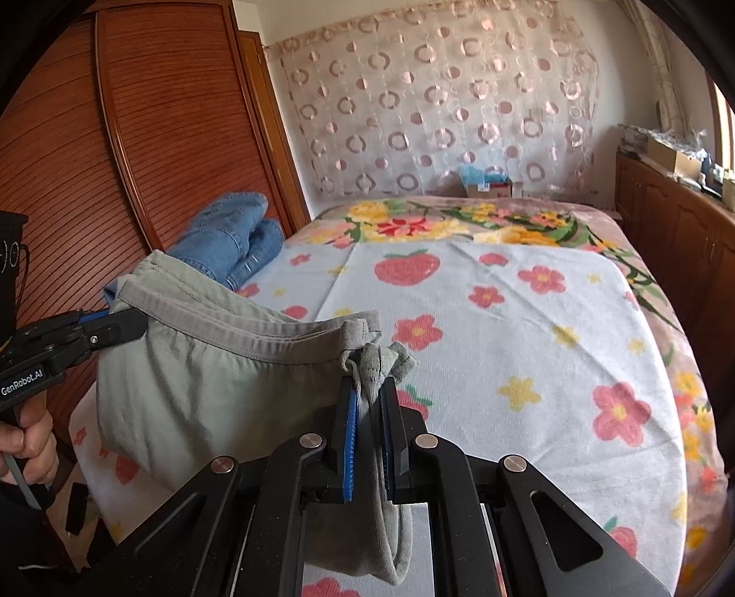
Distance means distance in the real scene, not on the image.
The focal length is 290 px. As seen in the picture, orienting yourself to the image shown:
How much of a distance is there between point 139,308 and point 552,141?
2078 mm

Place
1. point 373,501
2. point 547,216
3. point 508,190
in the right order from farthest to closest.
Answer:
point 508,190
point 547,216
point 373,501

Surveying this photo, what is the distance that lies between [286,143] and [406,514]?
2.466 meters

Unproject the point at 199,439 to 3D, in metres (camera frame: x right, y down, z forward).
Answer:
(-0.092, 0.076, 0.127)

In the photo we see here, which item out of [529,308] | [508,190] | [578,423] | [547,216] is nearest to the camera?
[578,423]

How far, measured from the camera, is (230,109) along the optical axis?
3.148 feet

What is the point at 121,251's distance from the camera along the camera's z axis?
0.659 metres

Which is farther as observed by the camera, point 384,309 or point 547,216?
point 547,216

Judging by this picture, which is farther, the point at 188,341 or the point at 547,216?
the point at 547,216

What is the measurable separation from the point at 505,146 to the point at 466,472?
6.655 feet

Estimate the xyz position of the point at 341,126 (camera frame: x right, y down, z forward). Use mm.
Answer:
(-188, -1270, 1876)

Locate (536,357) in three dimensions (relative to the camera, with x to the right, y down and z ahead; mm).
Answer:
(133, 44, 197)

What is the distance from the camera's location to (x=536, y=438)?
0.145m

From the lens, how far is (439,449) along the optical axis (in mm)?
73

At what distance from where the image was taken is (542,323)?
224 millimetres

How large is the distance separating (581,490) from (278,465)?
0.169 metres

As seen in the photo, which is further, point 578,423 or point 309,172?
point 309,172

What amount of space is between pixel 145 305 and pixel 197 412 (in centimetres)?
7.6

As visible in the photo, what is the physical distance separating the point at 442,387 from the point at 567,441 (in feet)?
0.328

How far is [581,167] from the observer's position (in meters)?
1.369

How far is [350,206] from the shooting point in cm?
141.8

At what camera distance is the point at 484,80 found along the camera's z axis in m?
1.348

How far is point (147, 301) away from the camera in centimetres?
14.8
